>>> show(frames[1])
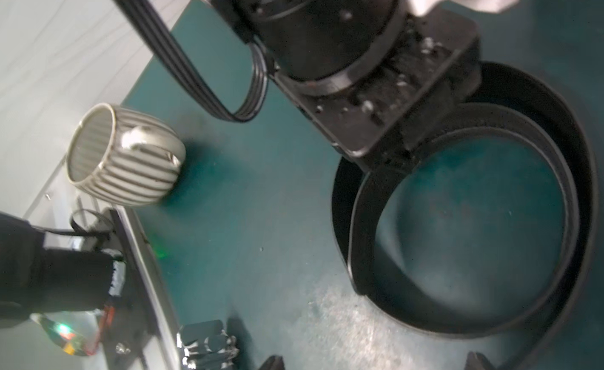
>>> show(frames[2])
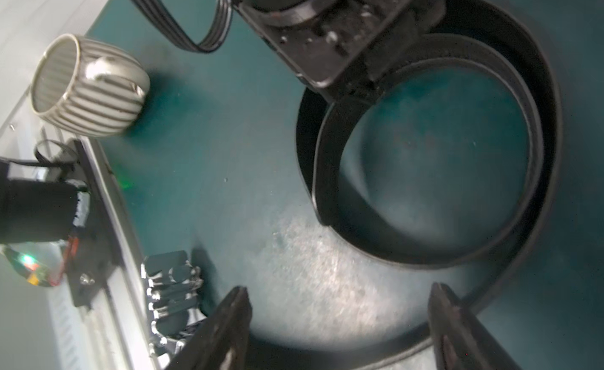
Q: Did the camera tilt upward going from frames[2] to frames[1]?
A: yes
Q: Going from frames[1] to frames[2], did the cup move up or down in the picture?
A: up
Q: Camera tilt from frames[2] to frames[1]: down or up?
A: up
